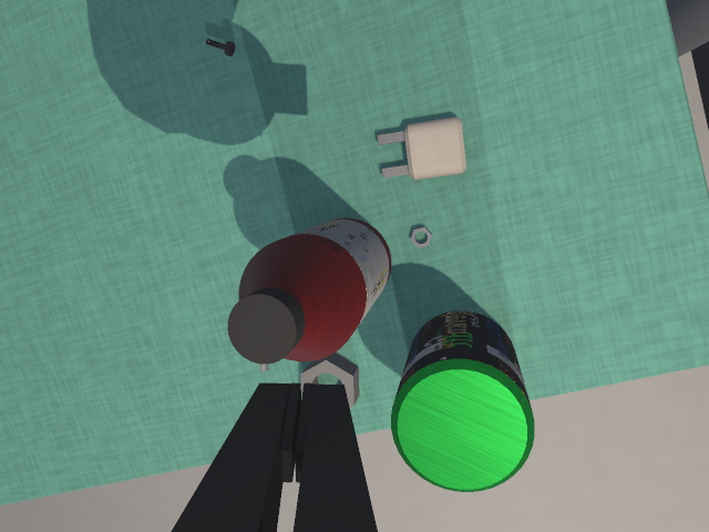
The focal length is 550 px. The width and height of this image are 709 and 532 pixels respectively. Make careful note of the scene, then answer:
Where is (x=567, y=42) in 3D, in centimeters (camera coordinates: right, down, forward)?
(13.3, -13.9, 34.4)

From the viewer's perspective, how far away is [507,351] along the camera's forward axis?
328 mm

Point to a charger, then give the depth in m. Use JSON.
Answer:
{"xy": [429, 149], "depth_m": 0.354}

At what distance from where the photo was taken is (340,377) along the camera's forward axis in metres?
0.389

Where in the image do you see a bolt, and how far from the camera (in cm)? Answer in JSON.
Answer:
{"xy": [226, 47], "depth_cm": 37.7}

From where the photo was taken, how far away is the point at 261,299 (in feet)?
0.741

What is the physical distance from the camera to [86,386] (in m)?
0.456

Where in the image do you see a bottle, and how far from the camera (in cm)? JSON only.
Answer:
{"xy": [309, 292], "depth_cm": 24.9}

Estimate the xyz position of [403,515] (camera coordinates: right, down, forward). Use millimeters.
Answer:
(124, 630, 1392)

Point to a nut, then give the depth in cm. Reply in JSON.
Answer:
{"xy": [421, 244], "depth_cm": 37.6}

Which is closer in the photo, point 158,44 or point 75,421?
point 158,44

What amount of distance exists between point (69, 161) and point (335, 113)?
21.2 centimetres

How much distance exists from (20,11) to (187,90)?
0.475ft

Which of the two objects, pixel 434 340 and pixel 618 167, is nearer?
pixel 434 340

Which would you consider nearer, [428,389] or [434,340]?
[428,389]

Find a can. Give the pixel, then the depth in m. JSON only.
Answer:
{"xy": [462, 405], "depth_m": 0.282}

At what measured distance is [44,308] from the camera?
45.1 cm

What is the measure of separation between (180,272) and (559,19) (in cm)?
31.5

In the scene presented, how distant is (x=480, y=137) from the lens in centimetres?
36.4

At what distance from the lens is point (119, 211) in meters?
0.423

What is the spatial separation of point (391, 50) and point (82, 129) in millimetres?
240

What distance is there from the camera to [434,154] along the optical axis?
1.161 ft
